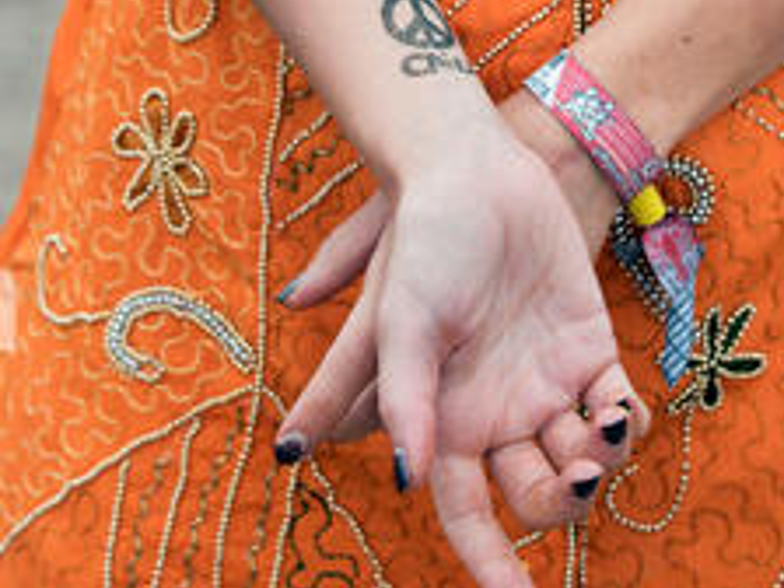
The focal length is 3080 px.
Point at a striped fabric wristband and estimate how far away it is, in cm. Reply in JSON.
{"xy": [631, 190], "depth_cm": 112.6}
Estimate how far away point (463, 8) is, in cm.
116.1
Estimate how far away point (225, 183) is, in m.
1.193
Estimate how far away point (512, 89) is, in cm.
116.2
